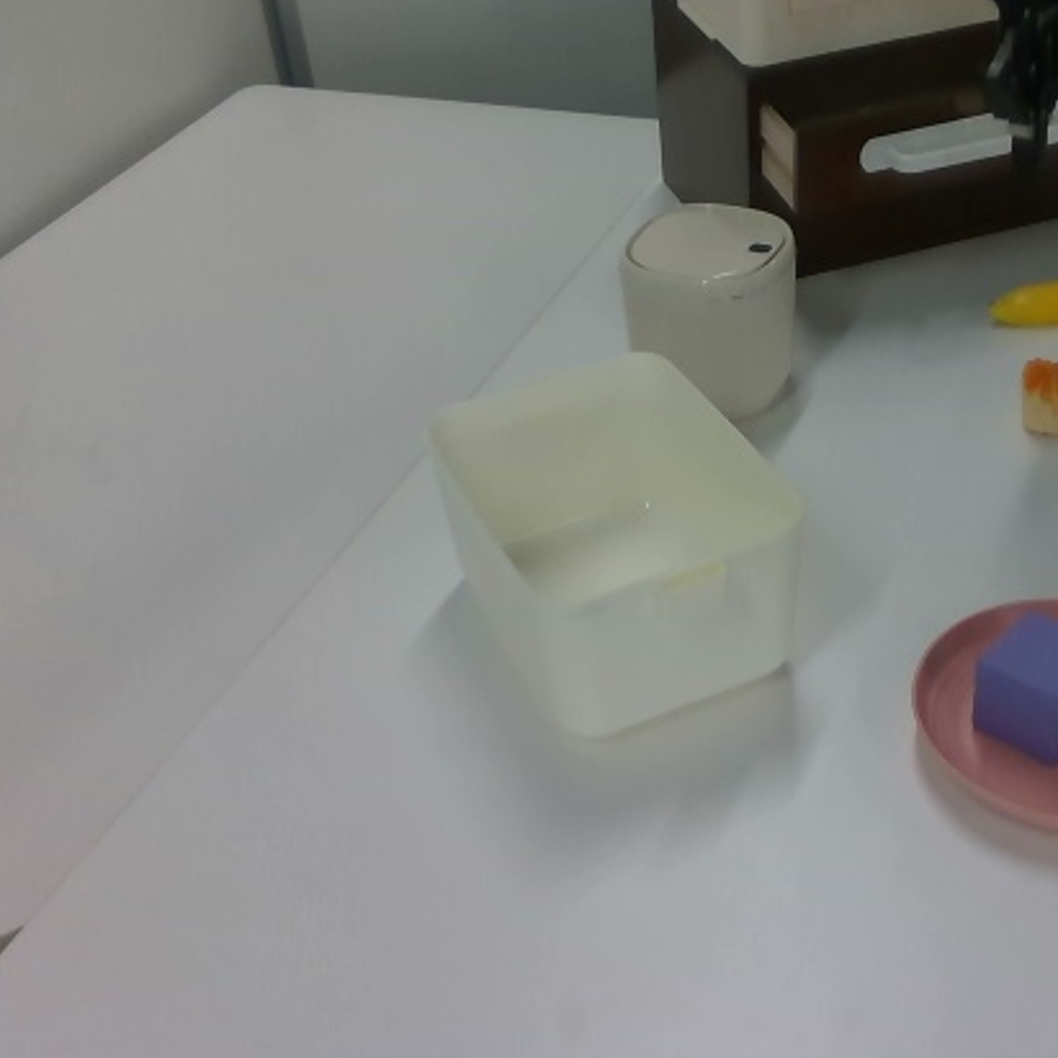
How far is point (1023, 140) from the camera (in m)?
1.148
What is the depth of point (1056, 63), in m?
1.121
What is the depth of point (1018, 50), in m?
1.085
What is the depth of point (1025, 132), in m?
1.144
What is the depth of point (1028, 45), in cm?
108.7
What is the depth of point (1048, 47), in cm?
109.4
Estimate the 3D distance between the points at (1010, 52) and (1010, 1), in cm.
3.4
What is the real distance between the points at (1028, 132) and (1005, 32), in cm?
8.5
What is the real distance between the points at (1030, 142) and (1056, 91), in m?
0.040
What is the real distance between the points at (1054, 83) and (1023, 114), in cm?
4.4
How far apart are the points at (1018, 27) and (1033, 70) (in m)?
0.041
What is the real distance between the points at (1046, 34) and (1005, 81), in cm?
4.8
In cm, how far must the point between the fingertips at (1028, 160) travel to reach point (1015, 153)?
1.8
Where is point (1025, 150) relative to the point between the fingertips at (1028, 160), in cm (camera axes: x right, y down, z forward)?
-0.6, -0.4, -1.9
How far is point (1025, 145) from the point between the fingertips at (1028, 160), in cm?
2.3
